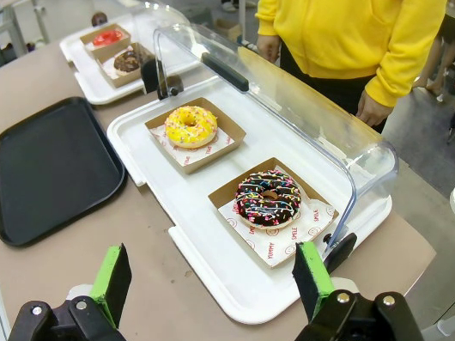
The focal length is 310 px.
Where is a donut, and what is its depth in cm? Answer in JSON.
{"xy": [268, 197], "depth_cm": 45.1}
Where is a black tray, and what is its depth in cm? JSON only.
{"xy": [56, 167], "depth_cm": 55.6}
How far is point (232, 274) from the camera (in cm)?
39.4
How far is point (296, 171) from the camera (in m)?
0.508
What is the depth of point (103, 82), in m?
0.735
